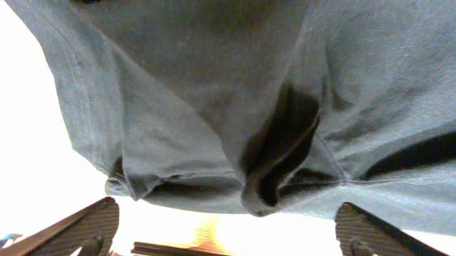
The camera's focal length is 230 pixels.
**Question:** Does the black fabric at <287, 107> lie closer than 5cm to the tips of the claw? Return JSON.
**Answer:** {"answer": false}

